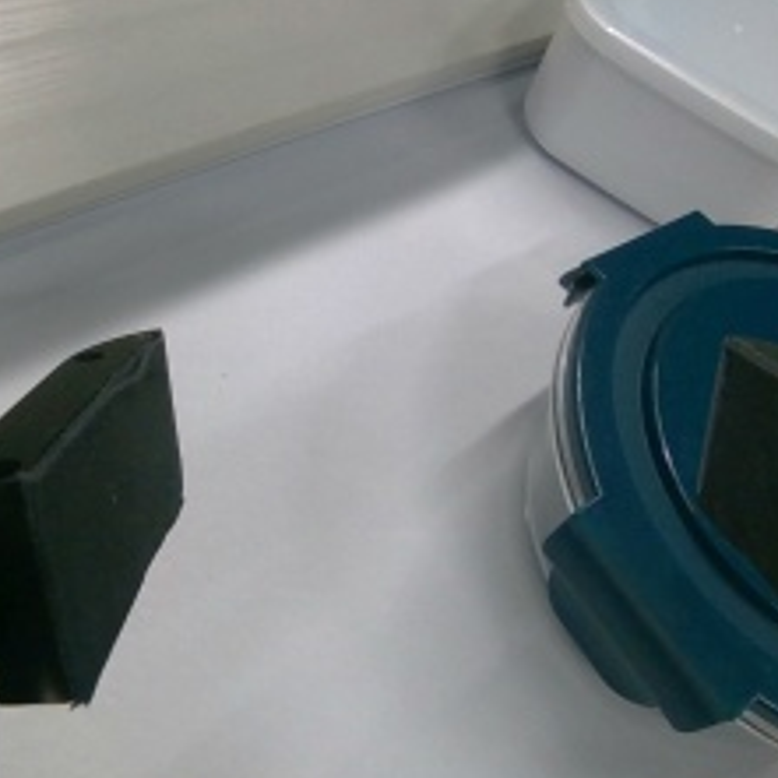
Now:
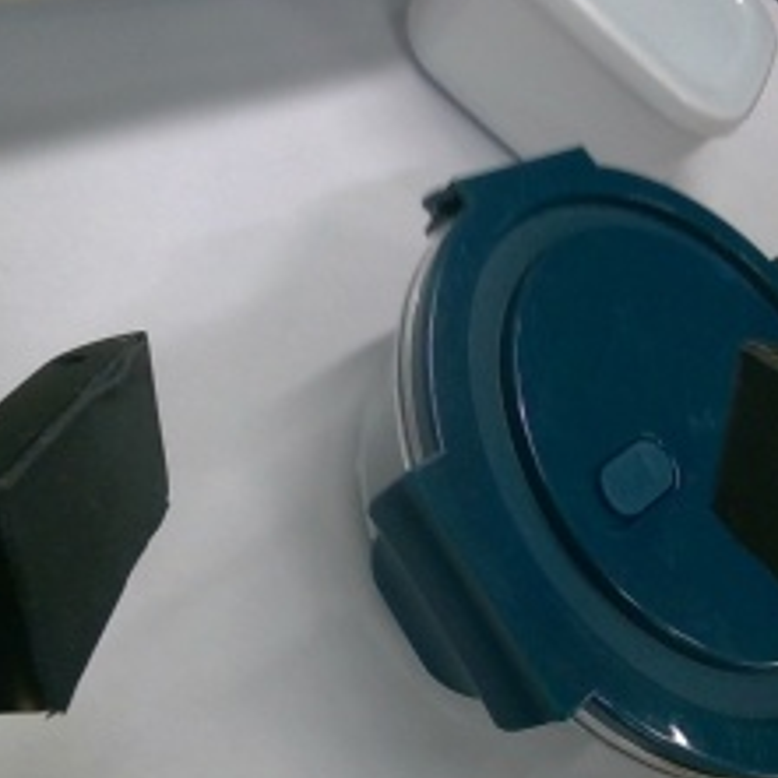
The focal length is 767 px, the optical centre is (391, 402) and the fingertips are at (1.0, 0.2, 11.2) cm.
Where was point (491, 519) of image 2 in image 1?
[649, 548]
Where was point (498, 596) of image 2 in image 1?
[662, 614]
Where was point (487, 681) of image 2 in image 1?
[663, 691]
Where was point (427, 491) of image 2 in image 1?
[590, 528]
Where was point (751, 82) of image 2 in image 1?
out of view
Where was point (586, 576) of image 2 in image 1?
[742, 594]
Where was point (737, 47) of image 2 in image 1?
out of view
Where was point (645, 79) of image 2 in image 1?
[755, 135]
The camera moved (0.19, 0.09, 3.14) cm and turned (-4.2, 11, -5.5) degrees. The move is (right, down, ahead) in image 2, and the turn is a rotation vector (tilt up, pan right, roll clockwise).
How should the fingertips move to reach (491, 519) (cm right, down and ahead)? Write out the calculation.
Same point in image 1: (649, 548)
Lens distortion: small
Corrected for the turn = (649, 548) rotated by (4.2, -11, 5.5) degrees = (480, 501)
Disparity in y = 501 − 519 = -18 px
Pixels from centre = 501 − 402 = 99 px
Depth = (focal length × move down − pixels from centre × move ahead) ÷ disparity = (767 × 0.09 − 99 × 3.14) ÷ (-18) = (69.03 − 310.86) ÷ (-18) = -241.83 ÷ (-18) = 13.4 cm
Right of the camera = (x − centre x) × depth ÷ focal length = (491 − 391) × 13.4 ÷ 767 = 1.7 cm
Down from the camera = (y − centre y) × depth ÷ focal length = (519 − 402) × 13.4 ÷ 767 = 2.0 cm
Offset = (right, down, depth) − fingertips = (1.7, 2.0, 13.4) − (1.0, 0.2, 11.2) = (0.7, 1.8, 2.2) cm
Between the fingers? no
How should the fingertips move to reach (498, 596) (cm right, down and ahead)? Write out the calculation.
Same point in image 1: (662, 614)
Lens distortion: small
Corrected for the turn = (662, 614) rotated by (4.2, -11, 5.5) degrees = (485, 563)
Disparity in y = 563 − 596 = -33 px
Pixels from centre = 563 − 402 = 161 px
Depth = (focal length × move down − pixels from centre × move ahead) ÷ disparity = (767 × 0.09 − 161 × 3.14) ÷ (-33) = (69.03 − 505.54) ÷ (-33) = -436.51 ÷ (-33) = 13.2 cm
Right of the camera = (x − centre x) × depth ÷ focal length = (498 − 391) × 13.2 ÷ 767 = 1.8 cm
Down from the camera = (y − centre y) × depth ÷ focal length = (596 − 402) × 13.2 ÷ 767 = 3.3 cm
Offset = (right, down, depth) − fingertips = (1.8, 3.3, 13.2) − (1.0, 0.2, 11.2) = (0.8, 3.1, 2.0) cm
Between the fingers? no
